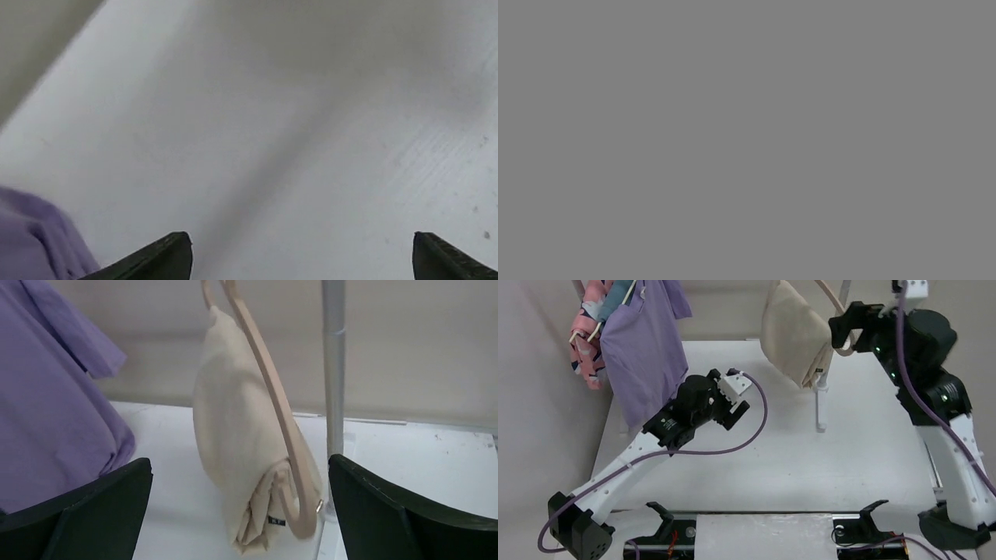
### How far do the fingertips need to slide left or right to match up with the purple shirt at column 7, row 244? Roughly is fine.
Probably 240 mm to the left.

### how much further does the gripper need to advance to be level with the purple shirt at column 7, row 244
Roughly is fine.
The purple shirt at column 7, row 244 is 108 mm ahead.

